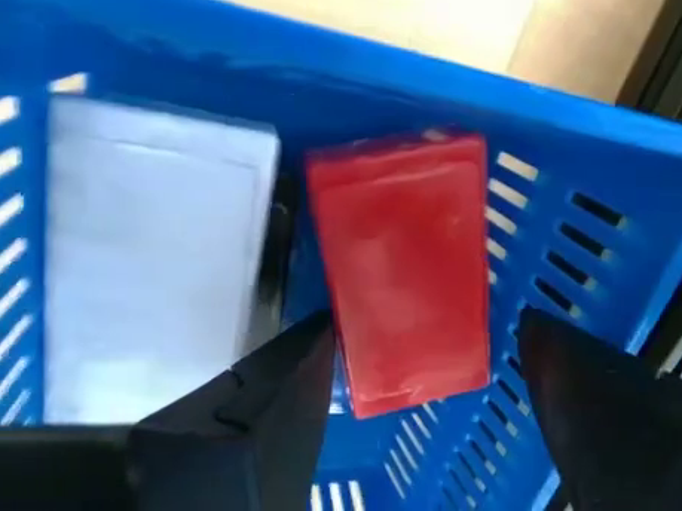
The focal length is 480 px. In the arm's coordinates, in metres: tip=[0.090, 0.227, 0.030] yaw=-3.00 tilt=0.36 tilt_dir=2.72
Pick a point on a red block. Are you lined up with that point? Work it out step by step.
Red block: at (400, 259)
Spot straight below the gripper: (425, 327)
Error right in the picture ≈ -0.005 m
Error up in the picture ≈ 0.019 m
Picture right, in the arm's axes = (cos(yaw), sin(yaw)) = (cos(-3.00), sin(-3.00)) = (-0.990, -0.141)
Picture up, in the arm's axes = (-sin(yaw), cos(yaw)) = (0.141, -0.990)
Move = error right × picture right + error up × picture up = -0.005 × (-0.990, -0.141) + 0.019 × (0.141, -0.990) = (0.008, -0.018) m
Goal = tip + move = (0.090, 0.227) + (0.008, -0.018) = (0.098, 0.209) m
Length of the move = √(0.008² + (-0.018)²) = 0.01970 m
Lined up (within 0.02 m)? 0.01970 < 0.02, so yes
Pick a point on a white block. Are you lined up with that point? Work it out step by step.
White block: at (156, 259)
Spot straight below the gripper: (425, 327)
Error right in the picture ≈ -0.053 m
Error up in the picture ≈ 0.021 m
Picture right, in the arm's axes = (cos(yaw), sin(yaw)) = (cos(-3.00), sin(-3.00)) = (-0.990, -0.141)
Picture up, in the arm's axes = (-sin(yaw), cos(yaw)) = (0.141, -0.990)
Move = error right × picture right + error up × picture up = -0.053 × (-0.990, -0.141) + 0.021 × (0.141, -0.990) = (0.055, -0.013) m
Goal = tip + move = (0.090, 0.227) + (0.055, -0.013) = (0.145, 0.214) m
Length of the move = √(0.055² + (-0.013)²) = 0.057 m
Lined up (within 0.02 m)? 0.057 ≥ 0.02, so no
